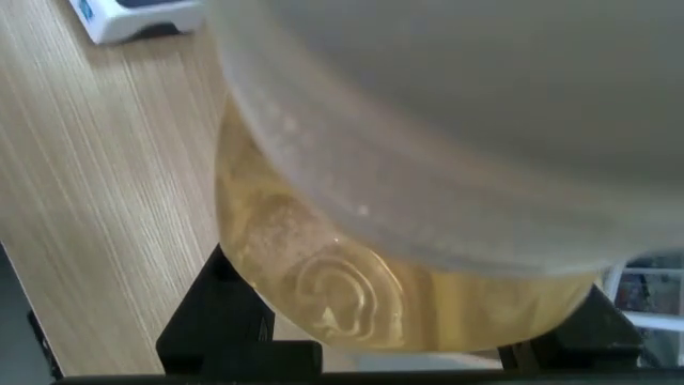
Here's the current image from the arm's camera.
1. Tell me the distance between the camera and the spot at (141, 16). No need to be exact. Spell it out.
Thirty-two centimetres.
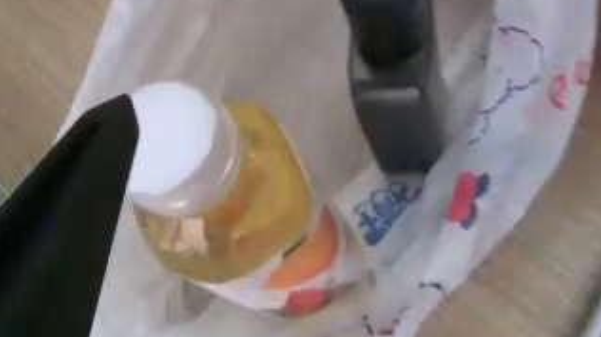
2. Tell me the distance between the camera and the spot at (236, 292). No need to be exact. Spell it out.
Twenty-five centimetres.
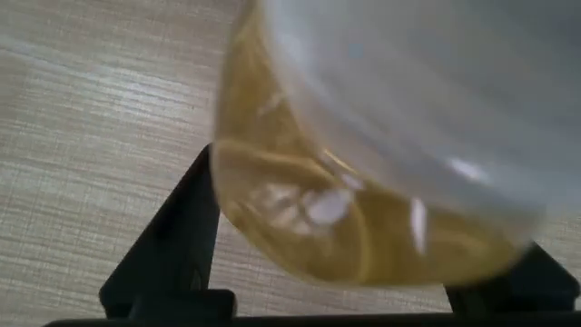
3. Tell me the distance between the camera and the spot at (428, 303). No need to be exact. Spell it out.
Eighteen centimetres.
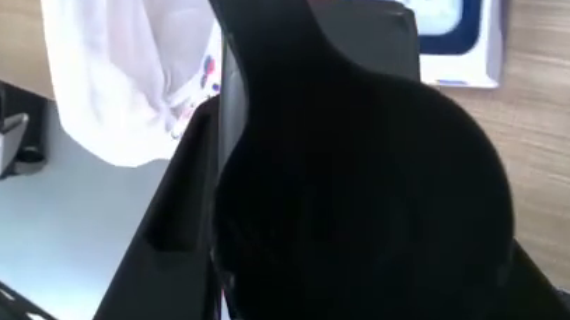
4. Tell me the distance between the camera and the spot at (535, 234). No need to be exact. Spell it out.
Twenty-eight centimetres.
